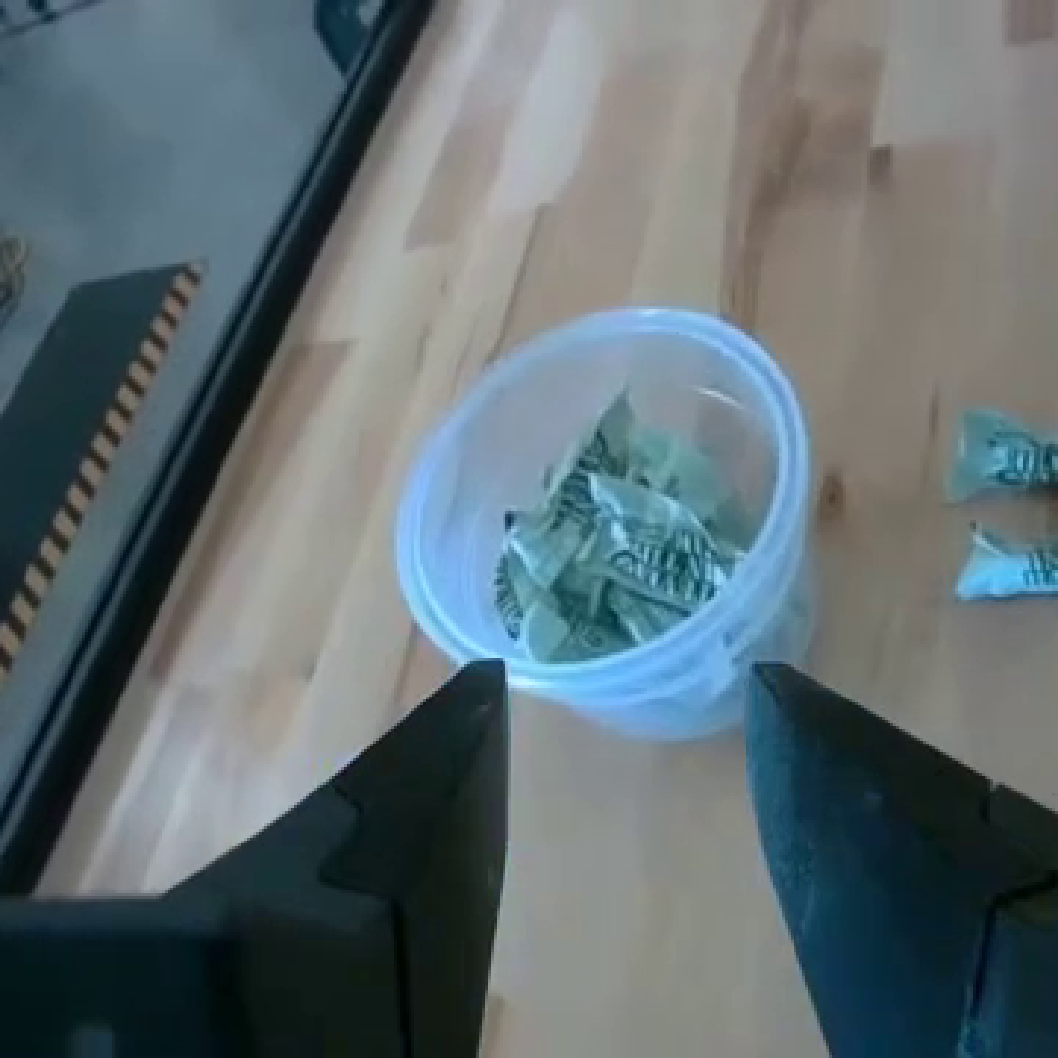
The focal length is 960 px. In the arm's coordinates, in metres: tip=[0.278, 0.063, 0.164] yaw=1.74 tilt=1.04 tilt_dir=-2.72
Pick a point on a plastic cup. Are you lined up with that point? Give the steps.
Plastic cup: at (700, 380)
Spot straight below the gripper: (848, 987)
Offset right in the picture ≈ -0.001 m
Offset up in the picture ≈ 0.129 m
Picture right, in the arm's axes = (cos(yaw), sin(yaw)) = (cos(1.74), sin(1.74)) = (-0.168, 0.986)
Picture up, in the arm's axes = (-sin(yaw), cos(yaw)) = (-0.986, -0.168)
Move = offset right × picture right + offset up × picture up = -0.001 × (-0.168, 0.986) + 0.129 × (-0.986, -0.168) = (-0.127, -0.023) m
Target = tip + move = (0.278, 0.063) + (-0.127, -0.023) = (0.151, 0.040) m
Length of the move = √((-0.127)² + (-0.023)²) = 0.129 m
Lined up (within 0.02 m)? 0.129 ≥ 0.02, so no
